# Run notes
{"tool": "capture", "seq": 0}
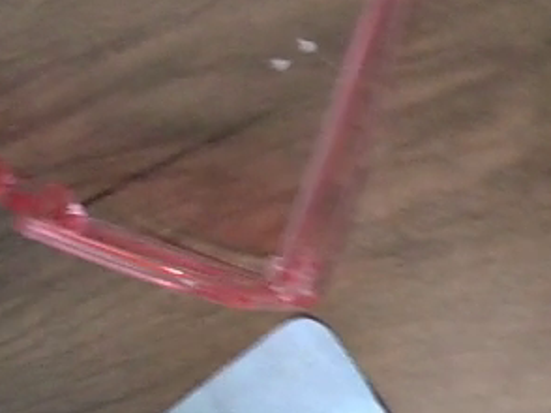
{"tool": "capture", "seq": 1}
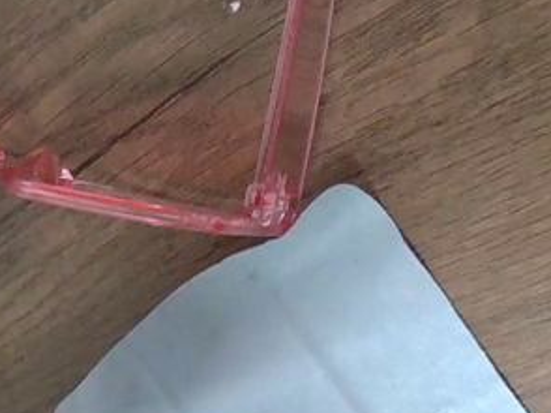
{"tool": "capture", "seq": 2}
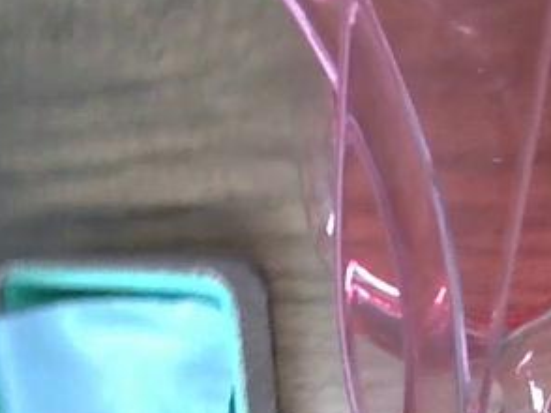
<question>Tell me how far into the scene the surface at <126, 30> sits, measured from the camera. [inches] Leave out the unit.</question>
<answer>7.2</answer>
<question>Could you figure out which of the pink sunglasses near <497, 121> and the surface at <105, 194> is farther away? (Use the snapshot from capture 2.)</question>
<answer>surface at <105, 194></answer>
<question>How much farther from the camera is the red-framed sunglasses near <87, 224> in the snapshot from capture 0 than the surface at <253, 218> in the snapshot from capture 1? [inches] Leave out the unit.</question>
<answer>1.6</answer>
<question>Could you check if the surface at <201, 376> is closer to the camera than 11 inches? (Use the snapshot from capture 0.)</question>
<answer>yes</answer>
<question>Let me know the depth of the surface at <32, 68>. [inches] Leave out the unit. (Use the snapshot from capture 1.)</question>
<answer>8.8</answer>
